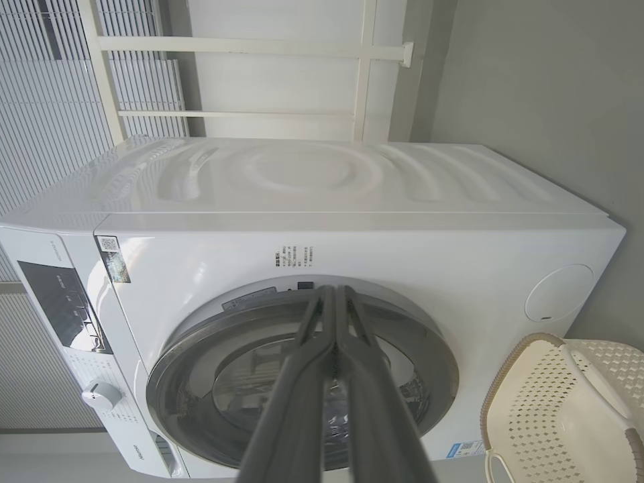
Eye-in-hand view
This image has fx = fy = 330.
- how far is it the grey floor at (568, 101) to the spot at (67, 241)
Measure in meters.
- About 0.804m.
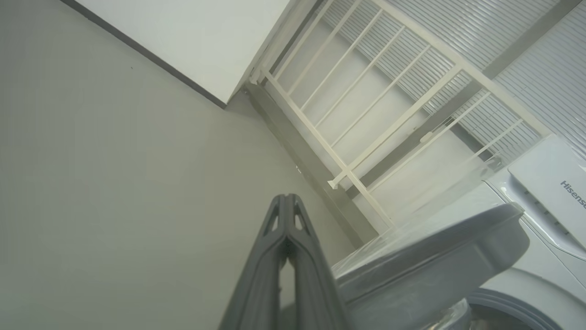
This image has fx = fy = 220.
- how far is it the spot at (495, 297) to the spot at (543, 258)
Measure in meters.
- About 0.107m.
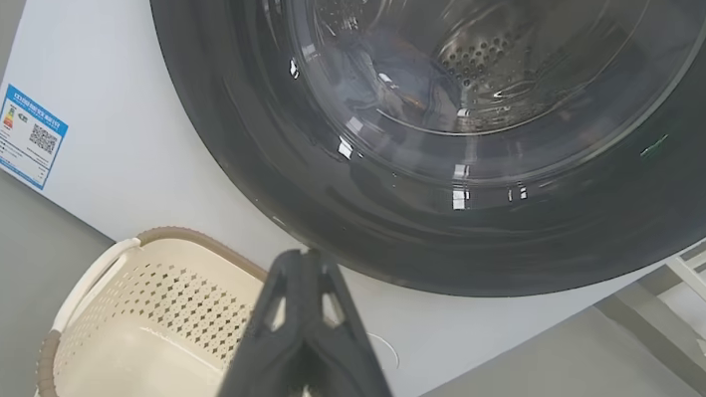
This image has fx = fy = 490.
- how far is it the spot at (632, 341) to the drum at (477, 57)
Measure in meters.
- About 1.539m.
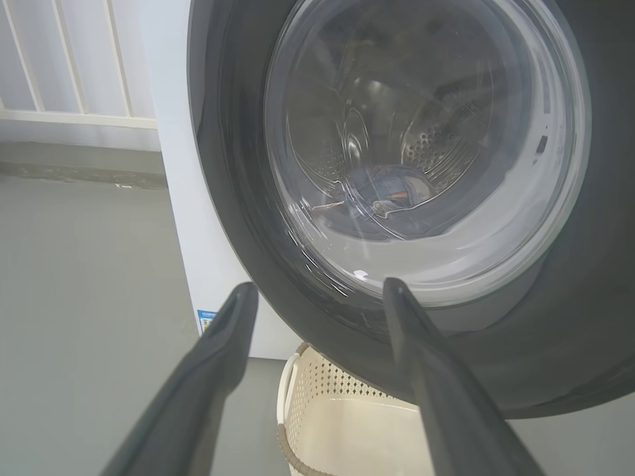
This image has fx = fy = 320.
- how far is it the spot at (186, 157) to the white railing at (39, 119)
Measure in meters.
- About 1.344m.
